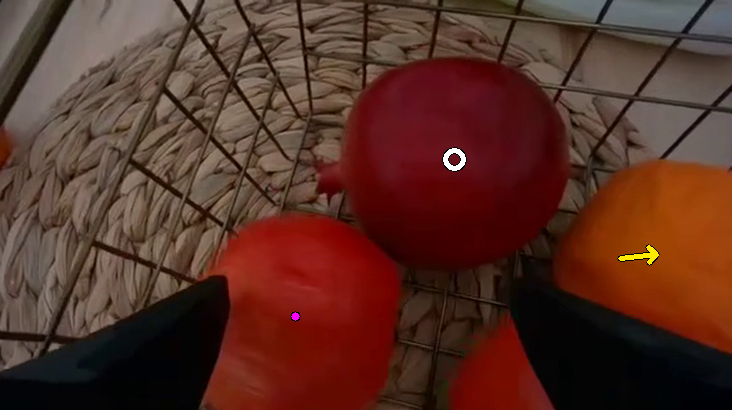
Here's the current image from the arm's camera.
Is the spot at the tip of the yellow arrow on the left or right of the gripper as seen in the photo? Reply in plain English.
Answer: I'm going with right.
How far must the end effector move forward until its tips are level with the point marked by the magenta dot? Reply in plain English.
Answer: About 0.007 m, forward only.
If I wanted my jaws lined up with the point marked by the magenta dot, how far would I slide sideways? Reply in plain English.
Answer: 0.024 m left to line up with the point marked by the magenta dot.
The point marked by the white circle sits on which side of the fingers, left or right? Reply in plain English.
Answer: That's right.
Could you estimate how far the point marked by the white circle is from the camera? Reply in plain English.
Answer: Estimated at 0.121 m.
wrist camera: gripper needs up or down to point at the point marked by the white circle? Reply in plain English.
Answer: Up, toward the point marked by the white circle.
